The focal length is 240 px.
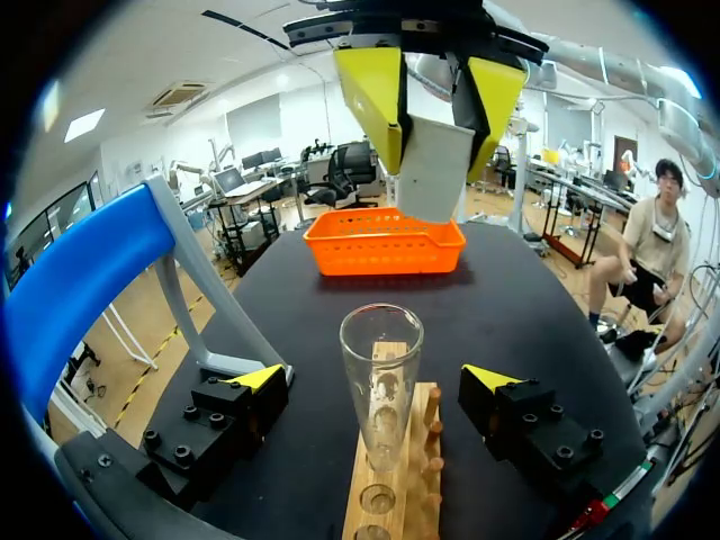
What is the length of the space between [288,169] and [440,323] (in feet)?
7.816

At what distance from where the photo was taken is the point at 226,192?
172.4 centimetres

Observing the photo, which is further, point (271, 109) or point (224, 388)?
point (271, 109)

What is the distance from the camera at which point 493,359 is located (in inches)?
10.70

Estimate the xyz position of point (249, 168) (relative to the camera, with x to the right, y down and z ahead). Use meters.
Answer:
(-2.956, -2.753, 4.767)

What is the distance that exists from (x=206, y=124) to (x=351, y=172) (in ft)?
14.077

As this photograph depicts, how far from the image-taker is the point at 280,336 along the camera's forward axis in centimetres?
33.9

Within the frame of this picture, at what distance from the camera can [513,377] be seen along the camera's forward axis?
243mm

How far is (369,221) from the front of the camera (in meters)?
0.525

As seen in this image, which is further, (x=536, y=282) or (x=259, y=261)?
(x=259, y=261)

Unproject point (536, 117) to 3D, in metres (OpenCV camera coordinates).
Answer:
(3.666, -3.659, 3.389)

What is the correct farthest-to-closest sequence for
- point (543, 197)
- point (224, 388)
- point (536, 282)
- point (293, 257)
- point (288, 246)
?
point (543, 197) → point (288, 246) → point (293, 257) → point (536, 282) → point (224, 388)

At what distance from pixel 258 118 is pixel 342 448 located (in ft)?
20.507

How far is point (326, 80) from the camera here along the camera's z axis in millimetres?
3595

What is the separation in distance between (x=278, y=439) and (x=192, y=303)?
7.238 ft

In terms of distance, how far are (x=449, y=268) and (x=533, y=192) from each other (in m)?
5.202

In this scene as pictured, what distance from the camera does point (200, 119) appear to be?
3458 millimetres

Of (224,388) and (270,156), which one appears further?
(270,156)

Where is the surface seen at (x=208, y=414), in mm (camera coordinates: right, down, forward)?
(-54, 44, 56)

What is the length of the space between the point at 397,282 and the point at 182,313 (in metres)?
0.349

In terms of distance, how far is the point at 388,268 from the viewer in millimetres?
442

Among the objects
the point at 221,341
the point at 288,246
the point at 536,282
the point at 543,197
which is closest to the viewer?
the point at 221,341

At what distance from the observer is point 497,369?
10.13 inches
